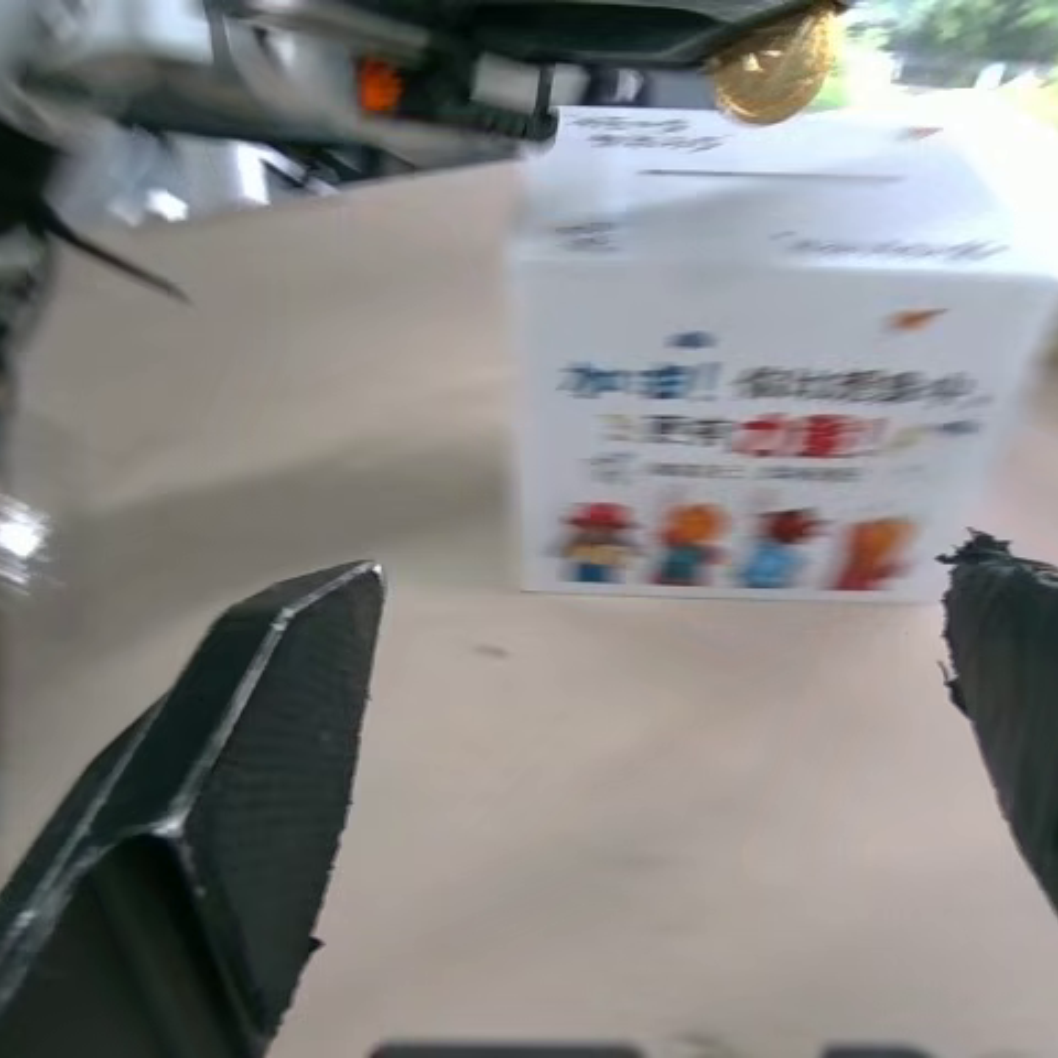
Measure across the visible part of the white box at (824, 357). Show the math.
Physical size ≈ 16.8 cm
Edges: (523, 350), (1036, 362)
Size in the image = √((1036 - 523)² + (362 - 350)²) = 513 px
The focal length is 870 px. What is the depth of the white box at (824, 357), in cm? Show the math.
Depth = focal length · physical size / size in the image = 870 · 16.8 / 513 = 28.5 cm
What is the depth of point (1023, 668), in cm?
8.7
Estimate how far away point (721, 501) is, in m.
0.324
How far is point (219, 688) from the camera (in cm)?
6.9
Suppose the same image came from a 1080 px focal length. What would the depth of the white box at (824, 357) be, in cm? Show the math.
Depth = focal length · physical size / size in the image = 1080 · 16.8 / 513 = 35.4 cm
